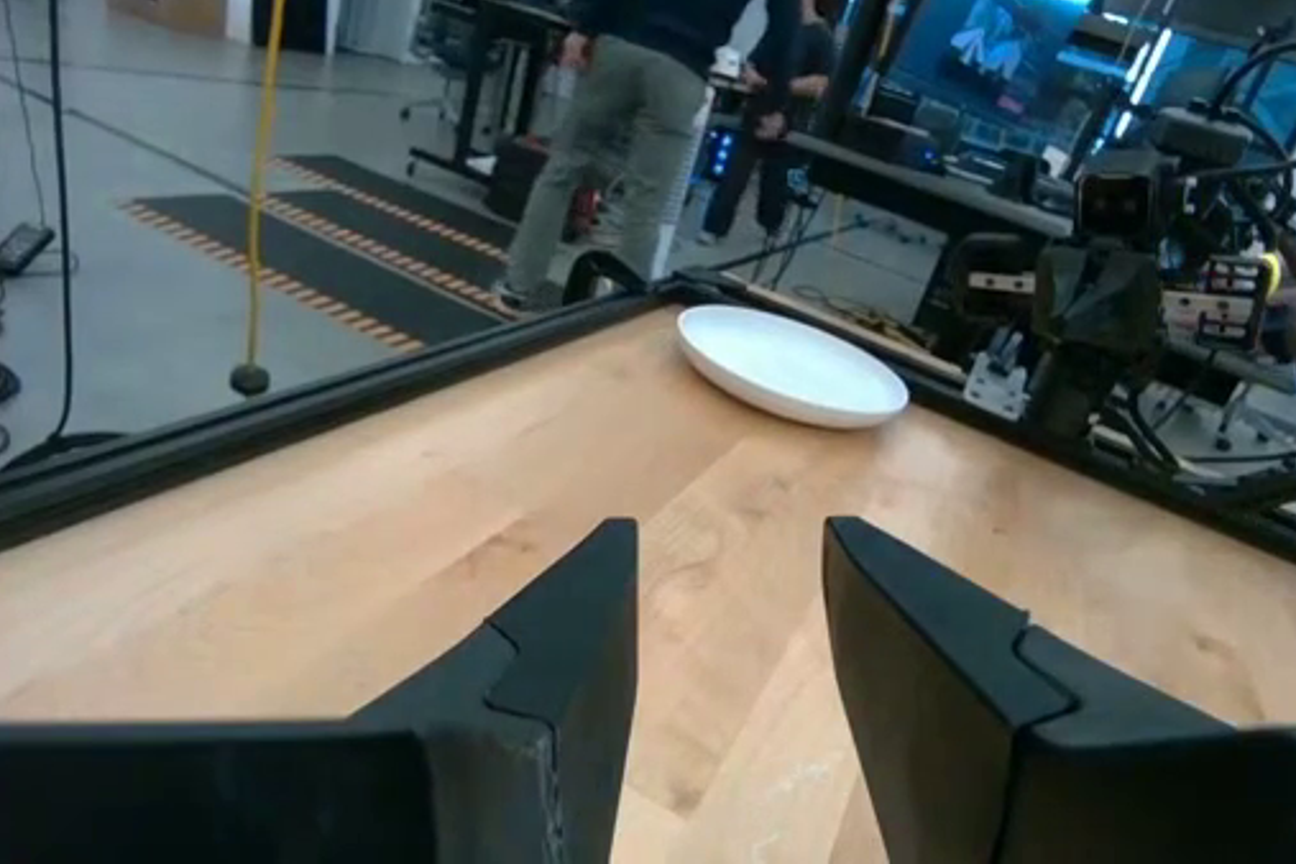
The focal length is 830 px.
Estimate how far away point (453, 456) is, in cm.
41.7
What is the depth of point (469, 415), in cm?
45.6
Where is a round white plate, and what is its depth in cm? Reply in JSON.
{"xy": [793, 369], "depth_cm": 63.9}
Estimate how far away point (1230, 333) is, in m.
0.515
